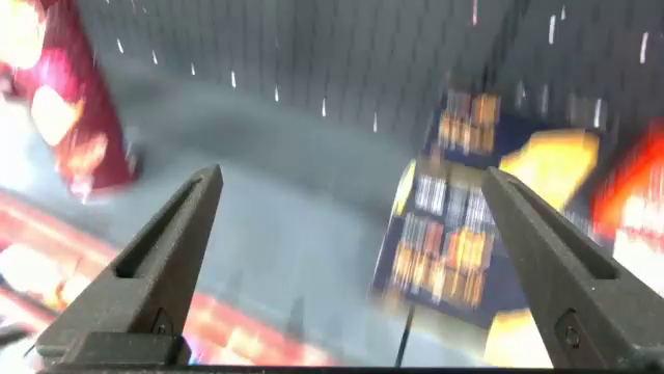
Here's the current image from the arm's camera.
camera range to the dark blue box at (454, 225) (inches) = 8.5
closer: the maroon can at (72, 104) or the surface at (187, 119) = maroon can at (72, 104)
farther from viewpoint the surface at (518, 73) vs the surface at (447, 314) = surface at (518, 73)
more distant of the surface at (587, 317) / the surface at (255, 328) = surface at (255, 328)
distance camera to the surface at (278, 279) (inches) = 11.1
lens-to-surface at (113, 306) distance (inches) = 2.7
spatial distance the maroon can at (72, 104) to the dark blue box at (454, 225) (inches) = 12.1
